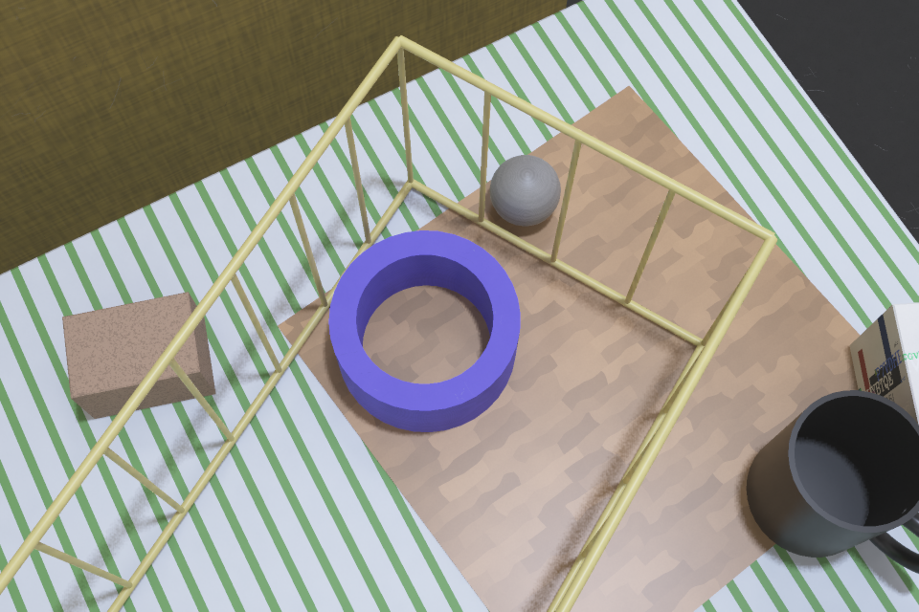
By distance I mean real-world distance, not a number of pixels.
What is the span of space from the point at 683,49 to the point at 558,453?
0.934 ft

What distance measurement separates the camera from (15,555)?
47.4 centimetres

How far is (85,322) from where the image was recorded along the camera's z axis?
2.078 ft

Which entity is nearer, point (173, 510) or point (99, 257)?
point (173, 510)

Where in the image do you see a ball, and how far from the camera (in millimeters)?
[525, 190], 667 millimeters

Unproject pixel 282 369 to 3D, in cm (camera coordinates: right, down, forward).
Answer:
(-10.3, 3.7, 66.6)

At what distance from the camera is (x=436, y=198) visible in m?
0.704

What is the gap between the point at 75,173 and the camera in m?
0.903

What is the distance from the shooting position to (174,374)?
0.623m

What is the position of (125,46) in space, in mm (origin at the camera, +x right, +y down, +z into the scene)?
(-234, -182, 802)

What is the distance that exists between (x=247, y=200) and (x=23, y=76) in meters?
0.198

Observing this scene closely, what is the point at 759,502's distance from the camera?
0.624 m

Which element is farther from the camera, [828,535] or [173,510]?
[173,510]

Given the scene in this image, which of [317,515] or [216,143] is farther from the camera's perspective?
[216,143]

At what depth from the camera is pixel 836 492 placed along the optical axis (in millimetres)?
643

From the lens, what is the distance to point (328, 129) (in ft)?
1.781

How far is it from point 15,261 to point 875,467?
706mm

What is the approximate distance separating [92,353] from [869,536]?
41.9 centimetres
